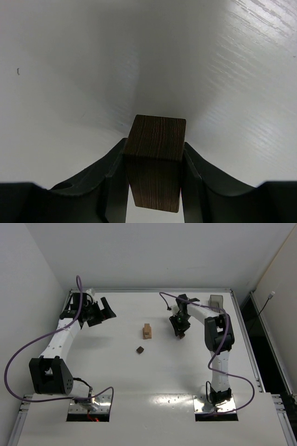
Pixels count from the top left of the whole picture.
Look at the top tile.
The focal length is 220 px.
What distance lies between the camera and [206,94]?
133mm

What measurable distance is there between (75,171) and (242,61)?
169 mm

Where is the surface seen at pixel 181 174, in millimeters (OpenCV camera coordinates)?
(17, 32, 112)

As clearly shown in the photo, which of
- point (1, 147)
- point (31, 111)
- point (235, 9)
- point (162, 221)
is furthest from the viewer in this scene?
point (162, 221)

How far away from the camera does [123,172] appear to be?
4.32 inches

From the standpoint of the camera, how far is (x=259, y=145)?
151 millimetres

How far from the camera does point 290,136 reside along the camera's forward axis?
143 mm

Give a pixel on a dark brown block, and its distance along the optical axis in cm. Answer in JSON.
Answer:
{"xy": [155, 165], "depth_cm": 10.8}

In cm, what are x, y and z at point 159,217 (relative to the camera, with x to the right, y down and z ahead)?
(1.2, 11.5, 23.6)

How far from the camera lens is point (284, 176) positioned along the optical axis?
167mm

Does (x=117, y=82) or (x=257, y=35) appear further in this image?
(x=117, y=82)

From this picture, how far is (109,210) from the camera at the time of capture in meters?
0.080

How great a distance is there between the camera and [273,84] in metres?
0.121

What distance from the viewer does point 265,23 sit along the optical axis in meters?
0.103

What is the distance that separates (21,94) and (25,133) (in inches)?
1.60

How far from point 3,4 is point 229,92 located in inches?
5.27

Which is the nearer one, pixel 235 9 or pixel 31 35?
pixel 235 9

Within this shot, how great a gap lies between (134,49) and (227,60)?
5.1 cm
